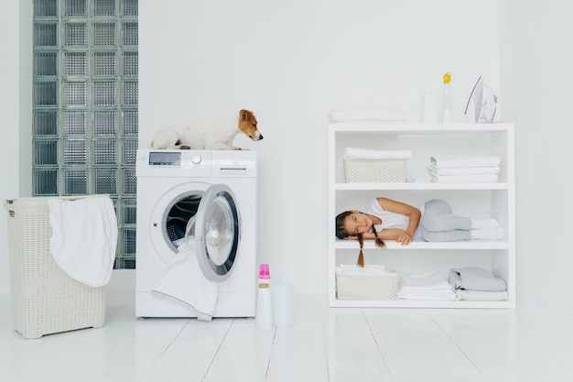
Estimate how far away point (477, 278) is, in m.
2.773
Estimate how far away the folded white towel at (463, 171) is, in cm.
278.3
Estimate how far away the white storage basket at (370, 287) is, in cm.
277.3
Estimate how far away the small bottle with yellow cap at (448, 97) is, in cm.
296.3
